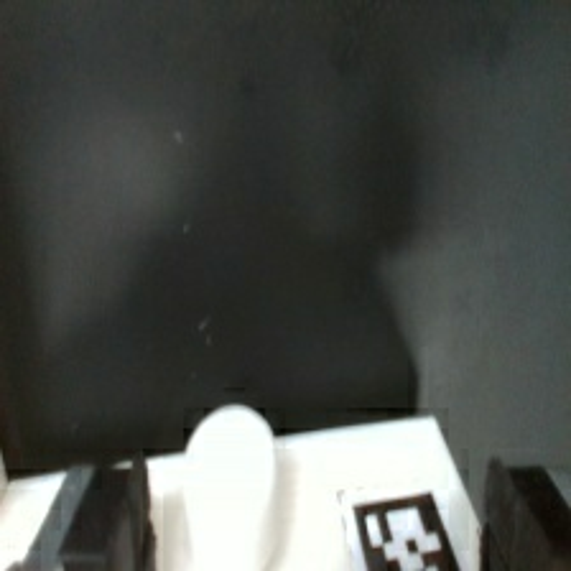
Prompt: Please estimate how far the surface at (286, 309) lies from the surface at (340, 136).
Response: 0.028 m.

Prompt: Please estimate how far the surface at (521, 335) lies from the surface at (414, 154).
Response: 0.048 m.

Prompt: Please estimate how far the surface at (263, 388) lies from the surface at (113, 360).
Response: 0.038 m.

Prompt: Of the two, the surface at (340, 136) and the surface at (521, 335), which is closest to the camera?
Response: The surface at (340, 136).

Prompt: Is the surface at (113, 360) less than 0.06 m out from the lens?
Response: No.

